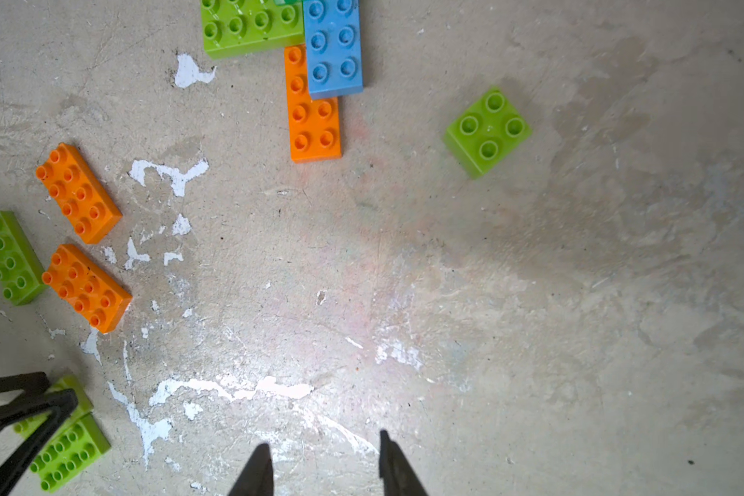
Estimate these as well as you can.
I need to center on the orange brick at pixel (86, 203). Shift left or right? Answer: Should be left.
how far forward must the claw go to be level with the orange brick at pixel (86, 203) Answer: Looks like 16.8 centimetres.
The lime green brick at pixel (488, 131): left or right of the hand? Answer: Looks like right.
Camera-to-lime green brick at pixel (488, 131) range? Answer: Roughly 17.5 centimetres.
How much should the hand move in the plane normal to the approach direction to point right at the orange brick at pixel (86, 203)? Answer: To center the orange brick at pixel (86, 203) on the tool axis, the gripper moves 17.4 centimetres left and 2.7 centimetres up.
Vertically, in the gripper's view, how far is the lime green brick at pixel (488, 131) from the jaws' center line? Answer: The lime green brick at pixel (488, 131) is 7.5 centimetres up.
